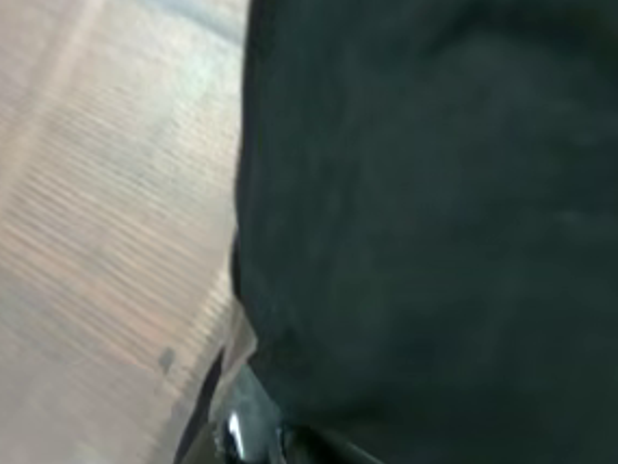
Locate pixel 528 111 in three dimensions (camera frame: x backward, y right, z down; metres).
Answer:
(-0.194, 0.059, -0.033)

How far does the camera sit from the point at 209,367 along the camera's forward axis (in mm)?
213

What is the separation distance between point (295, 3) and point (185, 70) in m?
0.042

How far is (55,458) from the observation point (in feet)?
0.751

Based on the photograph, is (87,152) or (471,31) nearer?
(471,31)

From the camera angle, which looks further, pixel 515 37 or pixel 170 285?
pixel 170 285

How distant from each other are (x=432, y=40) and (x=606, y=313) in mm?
88

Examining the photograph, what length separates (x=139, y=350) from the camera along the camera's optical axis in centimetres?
22.2

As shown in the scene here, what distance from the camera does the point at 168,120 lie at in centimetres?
22.3

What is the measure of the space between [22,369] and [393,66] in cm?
15.7

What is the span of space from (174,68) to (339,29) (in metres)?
0.056

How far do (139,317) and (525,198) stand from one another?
12.1 cm

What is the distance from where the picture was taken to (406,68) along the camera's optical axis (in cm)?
20.1

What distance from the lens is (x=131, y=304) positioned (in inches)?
8.80

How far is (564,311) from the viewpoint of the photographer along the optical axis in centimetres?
19.3

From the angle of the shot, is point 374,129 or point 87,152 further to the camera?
point 87,152

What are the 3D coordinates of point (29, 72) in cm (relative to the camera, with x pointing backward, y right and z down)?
(-24.2, -9.9, -5.7)

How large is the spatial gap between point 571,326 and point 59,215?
16.3 cm

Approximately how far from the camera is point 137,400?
8.70 inches

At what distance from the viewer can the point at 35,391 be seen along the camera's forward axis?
0.232 m

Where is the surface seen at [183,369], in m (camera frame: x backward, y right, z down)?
(-0.216, -0.039, 0.042)
